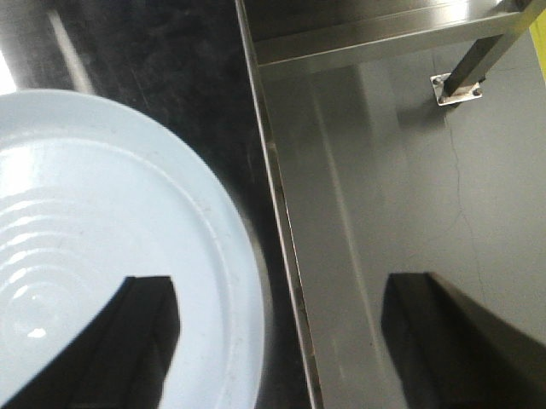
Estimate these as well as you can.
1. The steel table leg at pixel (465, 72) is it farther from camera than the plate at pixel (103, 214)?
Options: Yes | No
Yes
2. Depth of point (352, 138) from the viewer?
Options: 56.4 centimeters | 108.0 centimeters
108.0 centimeters
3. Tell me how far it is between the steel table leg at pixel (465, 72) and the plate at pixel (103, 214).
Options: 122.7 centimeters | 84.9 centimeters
84.9 centimeters
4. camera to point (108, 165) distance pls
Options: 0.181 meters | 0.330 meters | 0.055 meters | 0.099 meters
0.181 meters
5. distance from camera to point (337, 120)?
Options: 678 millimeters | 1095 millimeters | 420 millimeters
1095 millimeters
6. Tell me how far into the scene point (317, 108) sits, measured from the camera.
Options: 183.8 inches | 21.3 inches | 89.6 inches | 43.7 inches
43.7 inches
